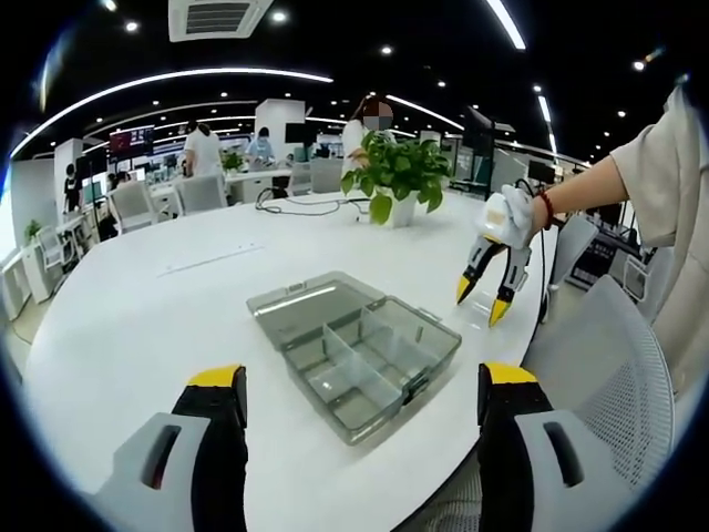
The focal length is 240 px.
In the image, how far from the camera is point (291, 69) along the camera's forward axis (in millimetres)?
2909

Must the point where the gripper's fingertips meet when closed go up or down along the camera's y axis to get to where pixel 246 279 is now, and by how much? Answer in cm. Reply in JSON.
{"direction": "up", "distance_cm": 3.1}

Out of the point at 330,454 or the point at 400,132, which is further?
the point at 400,132

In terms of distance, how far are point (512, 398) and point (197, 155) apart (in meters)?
2.43

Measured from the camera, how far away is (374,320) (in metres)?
0.26

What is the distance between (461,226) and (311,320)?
753 millimetres

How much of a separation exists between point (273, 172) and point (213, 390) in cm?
305.7

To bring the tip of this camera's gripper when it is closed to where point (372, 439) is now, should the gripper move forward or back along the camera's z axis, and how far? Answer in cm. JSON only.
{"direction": "forward", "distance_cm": 5.2}

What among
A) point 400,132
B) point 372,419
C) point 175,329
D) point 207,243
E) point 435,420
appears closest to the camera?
point 372,419

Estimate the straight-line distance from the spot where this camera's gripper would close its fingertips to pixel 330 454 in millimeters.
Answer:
114

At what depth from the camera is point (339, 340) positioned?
21.8 centimetres

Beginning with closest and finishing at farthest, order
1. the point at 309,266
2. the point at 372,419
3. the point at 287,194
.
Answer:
the point at 372,419, the point at 309,266, the point at 287,194

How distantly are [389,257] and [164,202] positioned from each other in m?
2.20

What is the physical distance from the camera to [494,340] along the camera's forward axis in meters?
0.29

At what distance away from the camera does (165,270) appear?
398 millimetres

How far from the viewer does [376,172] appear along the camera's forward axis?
67.0cm

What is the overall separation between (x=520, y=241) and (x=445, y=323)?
161 mm

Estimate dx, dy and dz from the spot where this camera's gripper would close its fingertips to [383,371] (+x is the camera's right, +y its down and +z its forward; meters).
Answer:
(0.023, 0.061, 0.126)

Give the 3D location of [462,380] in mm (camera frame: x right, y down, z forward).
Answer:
(119, 134, 229)

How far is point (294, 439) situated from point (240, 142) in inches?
258.50

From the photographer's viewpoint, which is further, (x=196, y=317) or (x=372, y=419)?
(x=196, y=317)

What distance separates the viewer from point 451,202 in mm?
1383

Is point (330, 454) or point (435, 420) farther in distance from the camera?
point (435, 420)

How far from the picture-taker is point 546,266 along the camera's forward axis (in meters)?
0.55

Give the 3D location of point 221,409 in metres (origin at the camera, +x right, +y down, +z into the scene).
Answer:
(-0.050, 0.052, 0.061)

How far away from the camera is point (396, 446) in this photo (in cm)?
16.1

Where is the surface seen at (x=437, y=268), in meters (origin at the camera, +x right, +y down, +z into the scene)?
(0.168, 0.008, 0.493)
